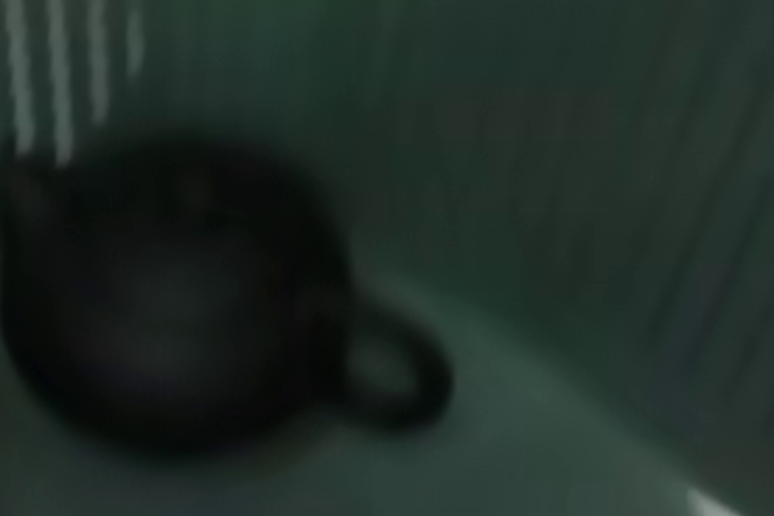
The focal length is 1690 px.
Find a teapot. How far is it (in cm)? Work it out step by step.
Position in the image: (175, 295)
Opposite edges: (202, 139), (238, 445)
Apparent size = sqrt((238 - 202)**2 + (445 - 139)**2) = 308 px
Actual size ~ 6.9 cm
Depth = focal length * actual size / apparent size = 1690 * 6.9 / 308 = 37.9 cm
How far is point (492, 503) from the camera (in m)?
0.388
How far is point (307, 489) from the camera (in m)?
0.387
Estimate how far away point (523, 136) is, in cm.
37.2
